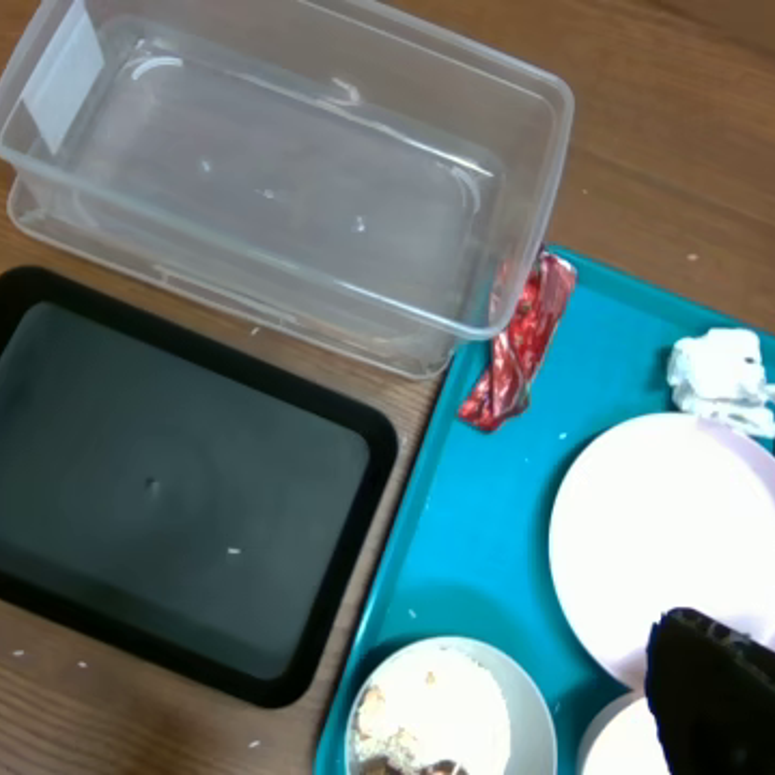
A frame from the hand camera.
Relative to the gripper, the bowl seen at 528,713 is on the right.
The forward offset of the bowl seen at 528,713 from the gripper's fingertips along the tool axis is 21.1 centimeters.
